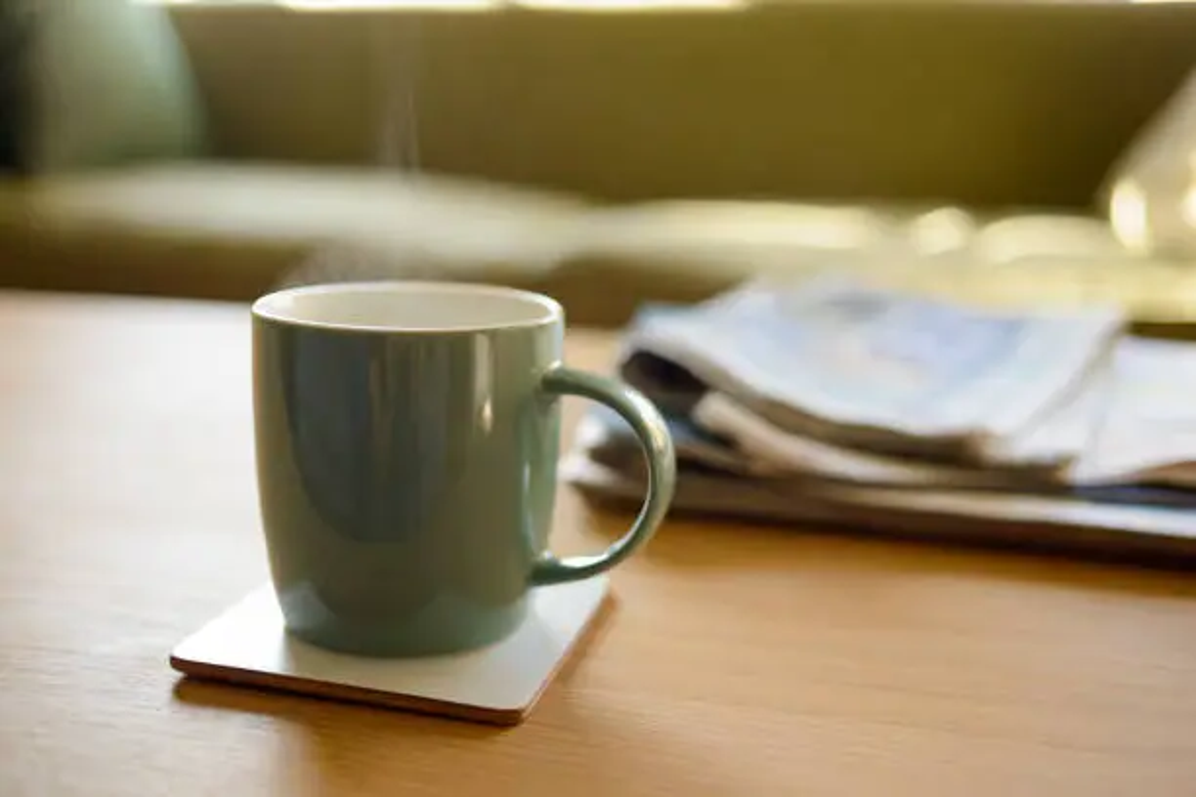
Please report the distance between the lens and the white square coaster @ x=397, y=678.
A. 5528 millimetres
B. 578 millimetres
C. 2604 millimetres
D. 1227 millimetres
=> B
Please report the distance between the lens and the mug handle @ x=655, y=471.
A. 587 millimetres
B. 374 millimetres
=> A
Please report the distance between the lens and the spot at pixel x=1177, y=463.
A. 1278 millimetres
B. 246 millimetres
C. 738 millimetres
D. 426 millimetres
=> C
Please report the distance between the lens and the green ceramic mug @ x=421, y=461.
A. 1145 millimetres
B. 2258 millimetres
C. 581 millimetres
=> C
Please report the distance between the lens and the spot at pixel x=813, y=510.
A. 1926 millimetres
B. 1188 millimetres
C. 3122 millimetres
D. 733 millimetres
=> D
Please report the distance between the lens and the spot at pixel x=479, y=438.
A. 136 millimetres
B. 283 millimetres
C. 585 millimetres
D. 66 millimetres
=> C
